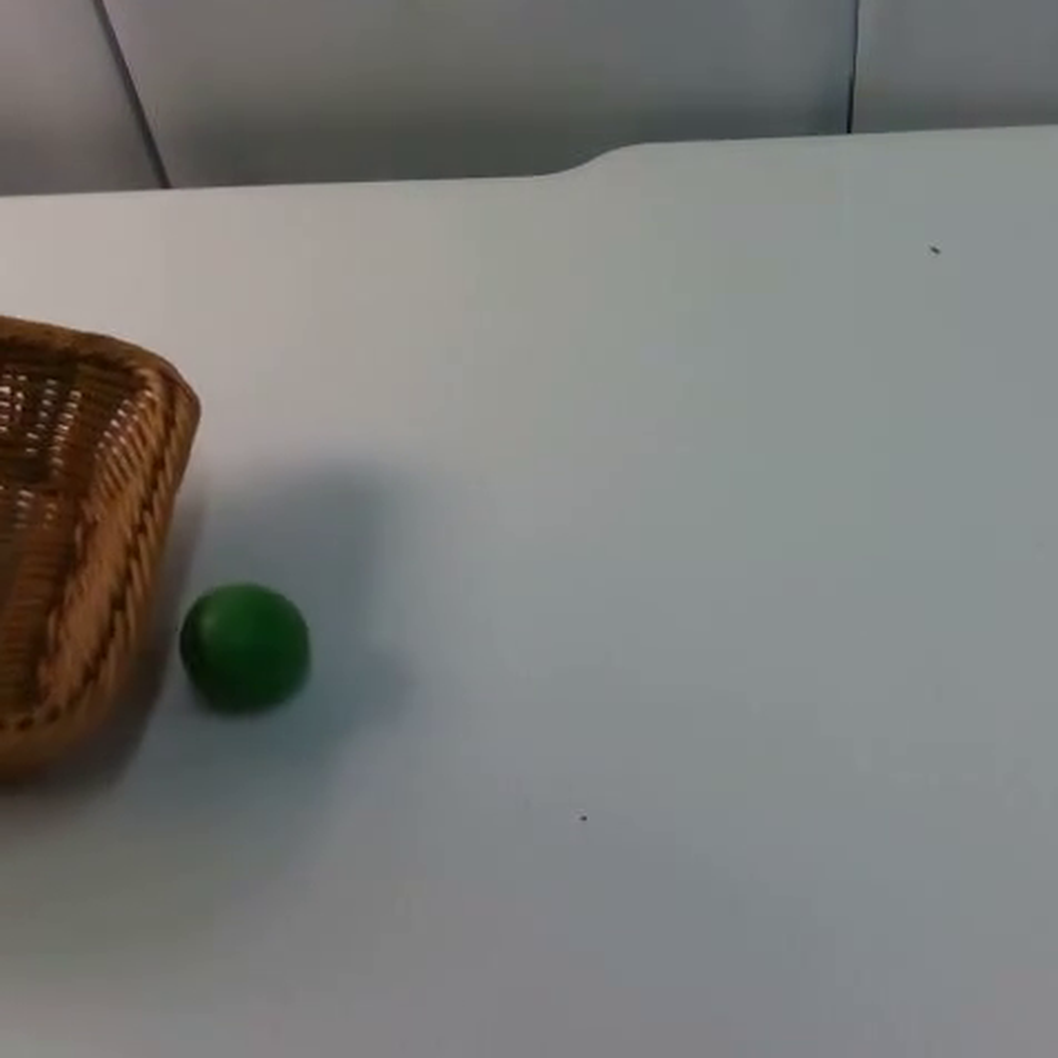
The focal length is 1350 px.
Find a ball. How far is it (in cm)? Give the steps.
Location: (243, 647)
Opposite edges: (244, 583), (244, 714)
Size in pixels = 714 - 583 = 131 px
True size ≈ 4.8 cm
Distance from the camera = focal length · true size / size in pixels = 1350 · 4.8 / 131 = 49.5 cm
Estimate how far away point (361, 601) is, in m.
0.533
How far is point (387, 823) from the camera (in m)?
0.460
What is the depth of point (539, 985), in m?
0.417
